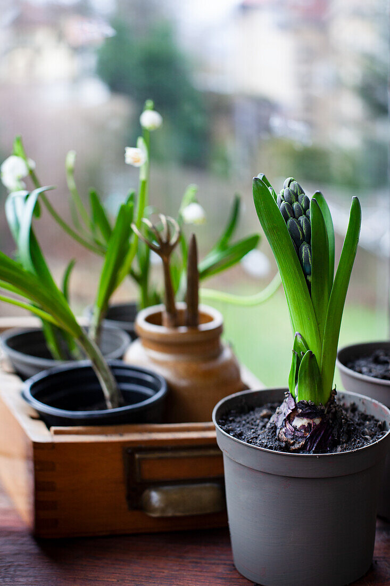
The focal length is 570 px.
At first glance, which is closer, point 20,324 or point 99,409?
point 99,409

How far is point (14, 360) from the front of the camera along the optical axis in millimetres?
821

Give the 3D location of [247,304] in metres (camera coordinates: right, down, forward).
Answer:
(0.08, 0.02, 0.89)

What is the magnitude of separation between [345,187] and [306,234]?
118 centimetres

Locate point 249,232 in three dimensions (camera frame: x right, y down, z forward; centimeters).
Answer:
(14, -16, 150)

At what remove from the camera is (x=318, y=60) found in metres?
1.47

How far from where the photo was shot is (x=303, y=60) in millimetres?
1455

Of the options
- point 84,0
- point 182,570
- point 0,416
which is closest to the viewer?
point 182,570

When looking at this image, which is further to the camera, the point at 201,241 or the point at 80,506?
the point at 201,241

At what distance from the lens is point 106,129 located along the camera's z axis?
4.41 feet

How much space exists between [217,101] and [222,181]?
7.8 inches

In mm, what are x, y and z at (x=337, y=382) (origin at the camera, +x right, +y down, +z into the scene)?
(280, 176, 1127)

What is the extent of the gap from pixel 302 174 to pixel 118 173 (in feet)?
1.62

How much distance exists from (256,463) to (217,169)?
3.61 feet

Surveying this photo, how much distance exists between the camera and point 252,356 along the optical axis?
1.48 m

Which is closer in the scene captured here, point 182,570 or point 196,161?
point 182,570

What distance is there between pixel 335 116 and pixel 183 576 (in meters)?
1.29

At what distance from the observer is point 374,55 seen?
1.49m

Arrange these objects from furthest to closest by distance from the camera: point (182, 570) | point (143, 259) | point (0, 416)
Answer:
point (143, 259) > point (0, 416) > point (182, 570)

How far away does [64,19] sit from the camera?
1.24 metres

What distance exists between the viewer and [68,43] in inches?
49.8

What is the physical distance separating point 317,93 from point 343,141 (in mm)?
150

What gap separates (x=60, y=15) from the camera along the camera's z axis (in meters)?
1.24
